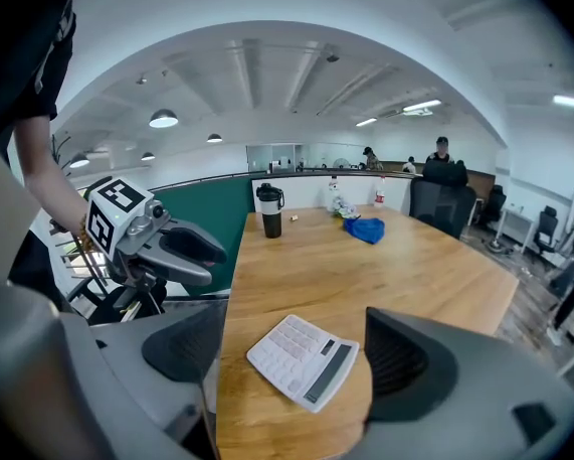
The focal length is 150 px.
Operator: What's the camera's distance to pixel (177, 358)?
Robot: 4.4 centimetres
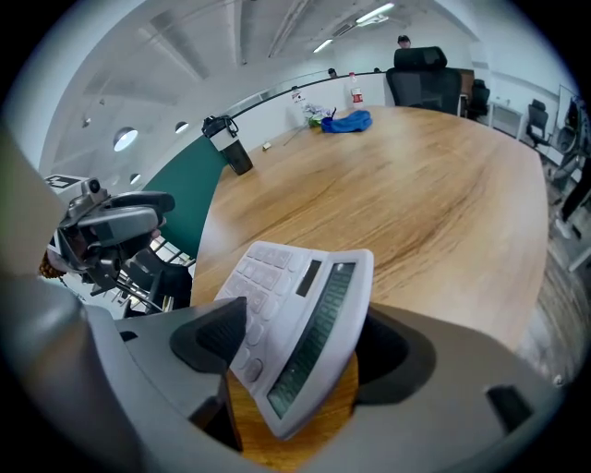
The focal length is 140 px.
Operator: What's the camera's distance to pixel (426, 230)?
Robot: 11.0 centimetres
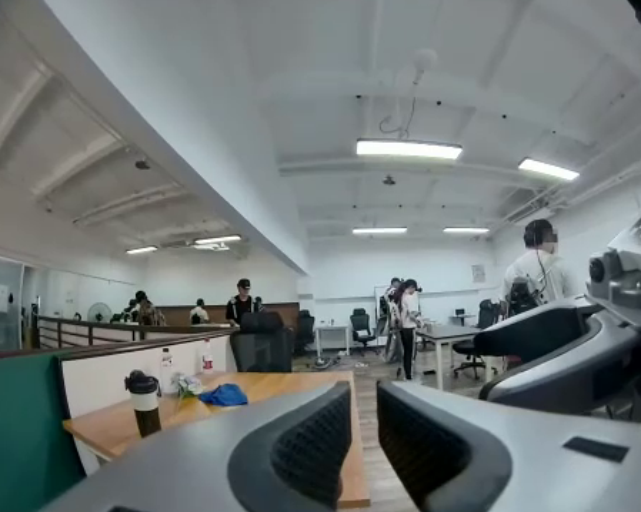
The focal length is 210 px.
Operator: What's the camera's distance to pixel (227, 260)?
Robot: 572.2 centimetres
